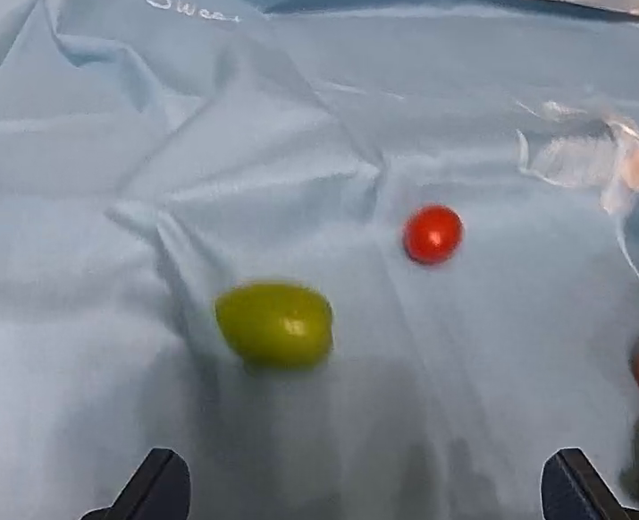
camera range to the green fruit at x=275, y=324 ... 7.5 inches
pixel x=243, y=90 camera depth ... 11.3 inches
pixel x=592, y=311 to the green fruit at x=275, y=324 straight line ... 6.1 inches
